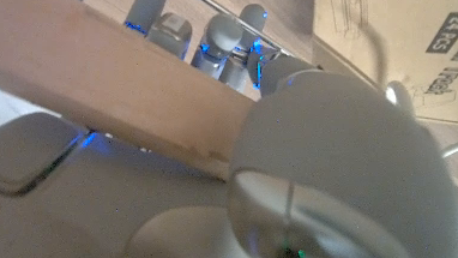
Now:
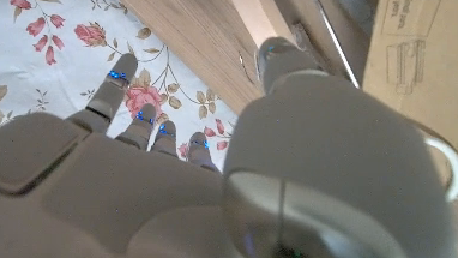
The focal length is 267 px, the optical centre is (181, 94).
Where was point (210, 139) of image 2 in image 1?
hidden
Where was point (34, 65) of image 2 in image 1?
out of view
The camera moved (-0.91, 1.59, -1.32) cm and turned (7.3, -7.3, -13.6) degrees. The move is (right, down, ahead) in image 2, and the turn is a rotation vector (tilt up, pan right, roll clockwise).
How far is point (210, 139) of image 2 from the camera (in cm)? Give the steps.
In image 1: hidden, so can't triangulate
Depth by eye ≈ 43.3 cm
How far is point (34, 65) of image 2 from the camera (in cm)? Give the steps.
In image 1: out of view, so can't triangulate
Depth by eye ≈ 36.6 cm
